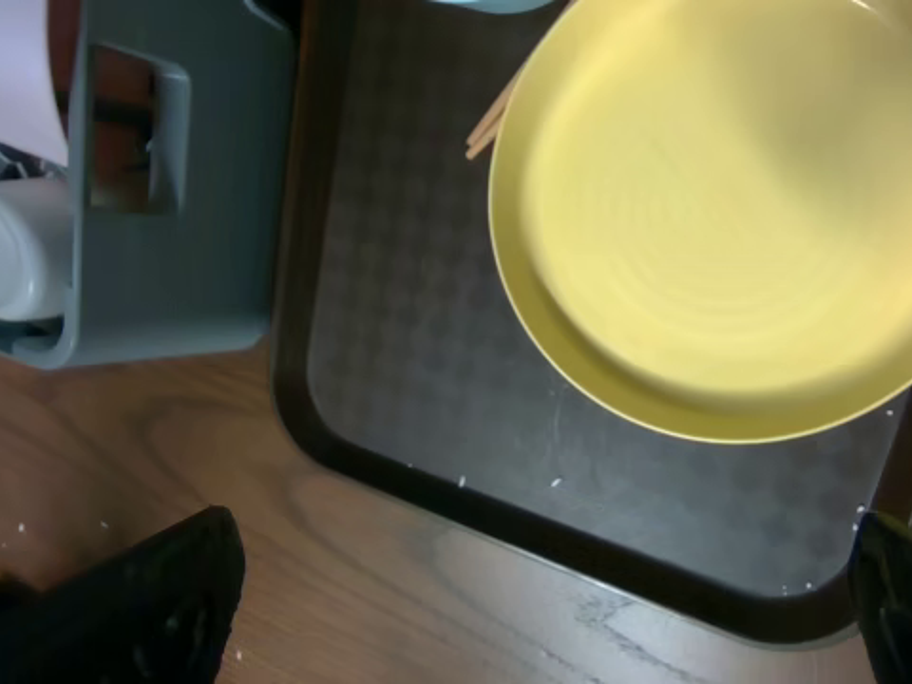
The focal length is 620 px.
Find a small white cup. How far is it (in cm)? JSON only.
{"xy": [8, 221], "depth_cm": 24.0}
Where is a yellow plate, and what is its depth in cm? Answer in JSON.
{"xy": [757, 189], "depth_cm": 23.8}
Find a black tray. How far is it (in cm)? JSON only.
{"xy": [426, 405], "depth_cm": 30.3}
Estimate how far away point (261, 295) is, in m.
0.318
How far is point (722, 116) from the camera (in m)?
0.236
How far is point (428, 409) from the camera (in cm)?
30.3
